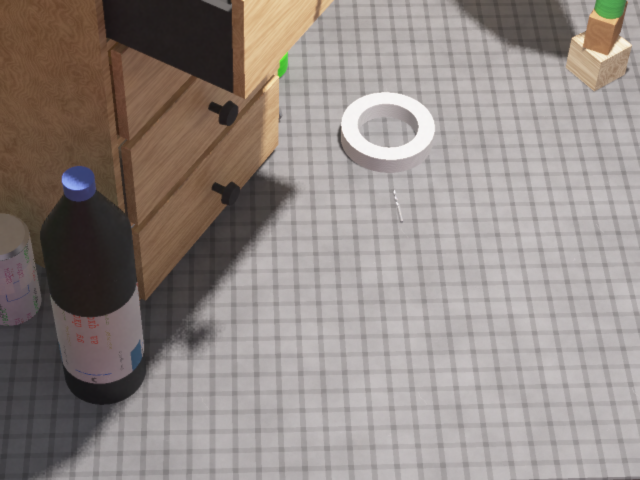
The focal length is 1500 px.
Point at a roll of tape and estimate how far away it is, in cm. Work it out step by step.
Location: (384, 155)
Edges: (341, 133), (433, 133)
Apparent span = 433 - 341 = 92 px
Real span ≈ 11.3 cm
Depth = focal length * real span / apparent span = 1500 * 11.3 / 92 = 184.2 cm
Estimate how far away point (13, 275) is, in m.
1.59
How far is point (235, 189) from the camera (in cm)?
169.3
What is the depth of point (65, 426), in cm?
157.6
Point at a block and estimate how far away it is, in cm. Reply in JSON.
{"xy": [602, 32], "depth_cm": 186.5}
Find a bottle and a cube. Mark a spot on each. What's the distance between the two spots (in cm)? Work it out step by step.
Bottle: pixel (94, 292), depth ≈ 144.7 cm
Cube: pixel (597, 63), depth ≈ 189.0 cm
Offset in the image plane ≈ 63.1 cm
Depth offset = 189.0 - 144.7 = 44.3 cm
Straight-line distance = sqrt(offset in the image plane^2 + depth offset^2) = sqrt(63.1^2 + 44.3^2) = 77.1 cm
